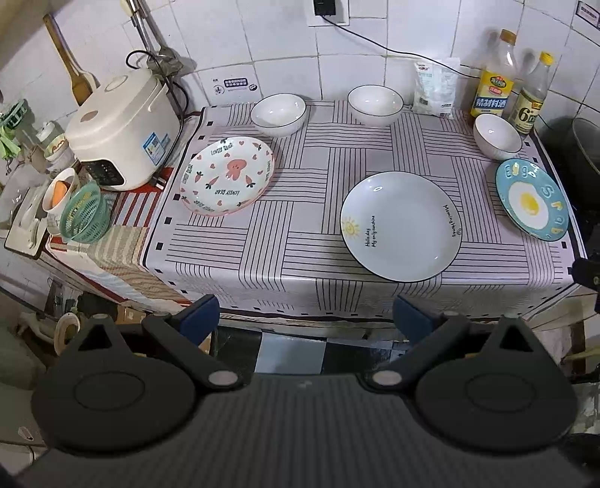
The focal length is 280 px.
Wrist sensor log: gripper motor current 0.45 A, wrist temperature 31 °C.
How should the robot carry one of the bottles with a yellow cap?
Upright, with a firm grip
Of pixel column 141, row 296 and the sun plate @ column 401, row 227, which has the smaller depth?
sun plate @ column 401, row 227
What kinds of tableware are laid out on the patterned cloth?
Plates and bowls
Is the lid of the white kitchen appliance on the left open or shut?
The lid is shut.
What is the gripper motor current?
The gripper motor current is 0.45 A.
